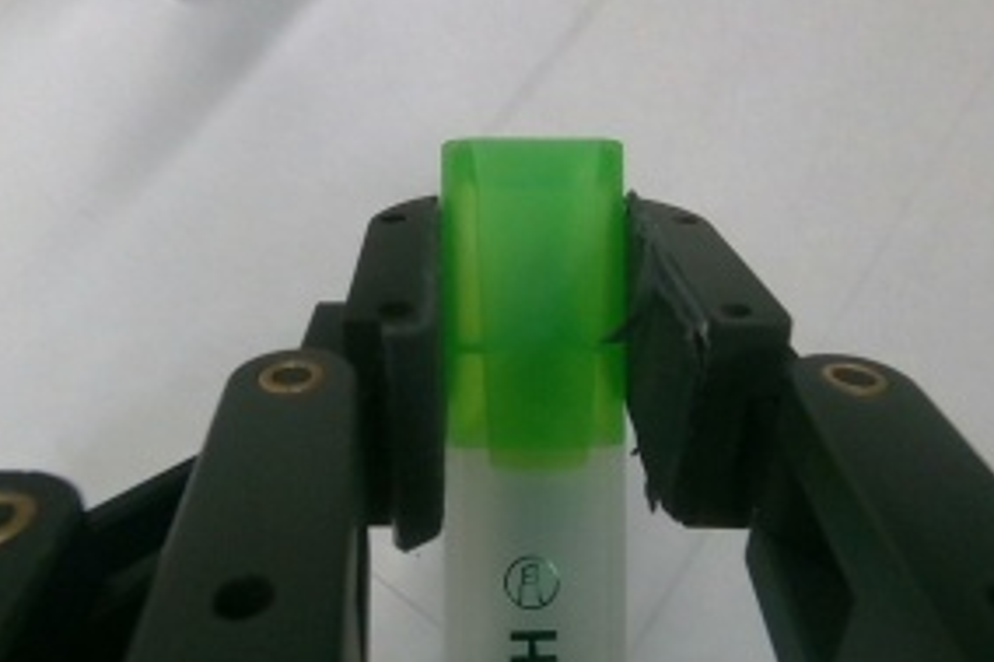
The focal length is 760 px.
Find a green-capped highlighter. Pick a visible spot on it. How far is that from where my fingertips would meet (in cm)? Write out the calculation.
Where the fingertips would meet: at (513, 303), depth ≈ 10.8 cm
Green-capped highlighter: at (533, 187), depth ≈ 8.8 cm
Forward = object depth - fingertip depth = 8.8 - 10.8 = -2.0 cm
Right of the fingertips ≈ 0.2 cm
Down from the fingertips ≈ -1.3 cm
Straight-line distance = √(forward² + right² + down²) = √((-2.0)² + 0.2² + (-1.3)²) = 2.4 cm
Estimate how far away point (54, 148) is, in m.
0.190
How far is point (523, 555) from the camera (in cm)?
8.8
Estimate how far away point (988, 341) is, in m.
0.175
